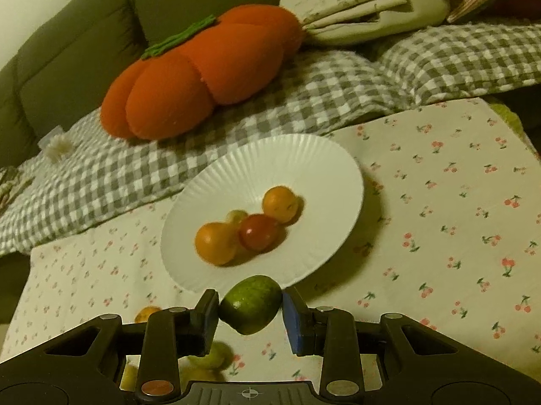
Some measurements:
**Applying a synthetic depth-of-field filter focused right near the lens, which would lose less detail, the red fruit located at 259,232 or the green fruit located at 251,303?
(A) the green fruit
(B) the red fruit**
(A) the green fruit

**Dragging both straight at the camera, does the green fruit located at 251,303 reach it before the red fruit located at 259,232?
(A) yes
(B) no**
(A) yes

